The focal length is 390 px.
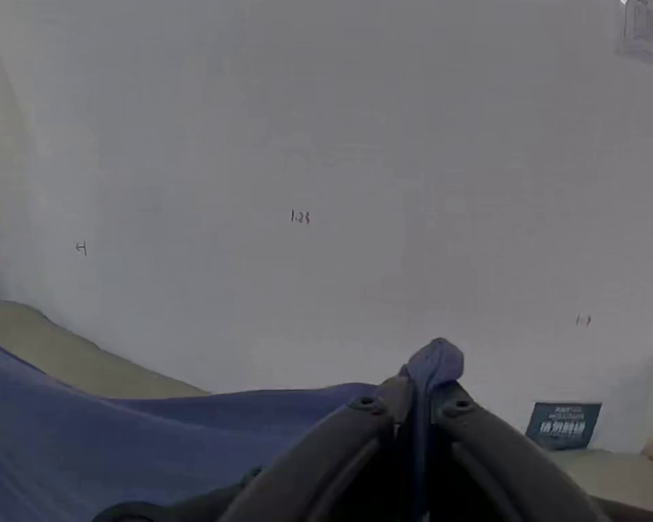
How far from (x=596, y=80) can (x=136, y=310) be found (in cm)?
116.0

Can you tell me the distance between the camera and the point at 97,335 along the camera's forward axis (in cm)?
101.0

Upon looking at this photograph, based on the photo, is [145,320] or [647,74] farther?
[145,320]

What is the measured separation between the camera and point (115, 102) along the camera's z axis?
2.629 feet

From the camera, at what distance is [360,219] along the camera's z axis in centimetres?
72.5

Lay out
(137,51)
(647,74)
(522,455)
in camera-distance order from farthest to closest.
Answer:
(137,51) → (647,74) → (522,455)

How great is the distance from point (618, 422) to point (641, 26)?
0.92m

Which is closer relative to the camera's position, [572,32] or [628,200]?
[572,32]

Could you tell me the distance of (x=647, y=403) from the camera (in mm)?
674

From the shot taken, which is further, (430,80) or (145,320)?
(145,320)

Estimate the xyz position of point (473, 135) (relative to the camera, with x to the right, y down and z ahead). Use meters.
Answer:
(0.258, -0.226, 0.628)

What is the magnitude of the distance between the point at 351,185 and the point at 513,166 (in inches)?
12.01

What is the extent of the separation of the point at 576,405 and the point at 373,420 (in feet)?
2.91

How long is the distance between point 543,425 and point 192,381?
85.7 cm

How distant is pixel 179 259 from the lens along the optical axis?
0.85 metres

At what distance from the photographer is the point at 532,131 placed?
0.60 m

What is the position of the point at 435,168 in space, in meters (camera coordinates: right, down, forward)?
(0.194, -0.167, 0.663)

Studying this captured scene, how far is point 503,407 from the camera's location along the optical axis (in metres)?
0.76

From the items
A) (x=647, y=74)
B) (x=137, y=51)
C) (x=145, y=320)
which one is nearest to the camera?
(x=647, y=74)

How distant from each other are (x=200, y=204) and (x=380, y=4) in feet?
1.77

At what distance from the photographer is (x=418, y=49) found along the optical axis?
0.61 meters

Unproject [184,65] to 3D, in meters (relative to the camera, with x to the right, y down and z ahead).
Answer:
(-0.324, -0.397, 0.731)

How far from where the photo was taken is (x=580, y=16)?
50.6 centimetres
